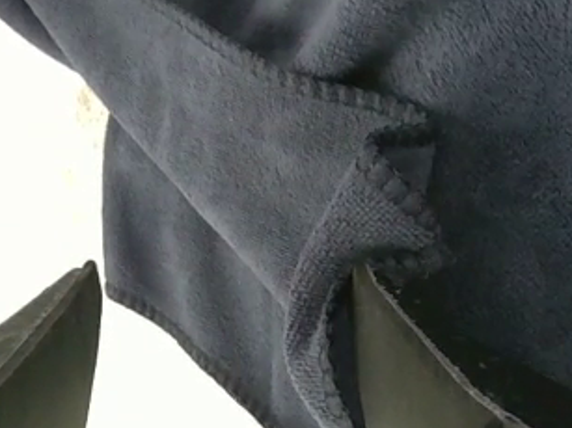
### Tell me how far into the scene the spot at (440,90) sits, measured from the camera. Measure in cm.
Maybe 18 centimeters.

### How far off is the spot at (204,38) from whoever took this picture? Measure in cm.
Looks like 21 centimeters.

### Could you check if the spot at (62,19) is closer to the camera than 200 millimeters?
no

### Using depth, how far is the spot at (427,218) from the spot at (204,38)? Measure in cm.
Somewhere around 9 centimeters.

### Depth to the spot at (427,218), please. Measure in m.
Looks like 0.15 meters.

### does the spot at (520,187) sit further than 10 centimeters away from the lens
yes

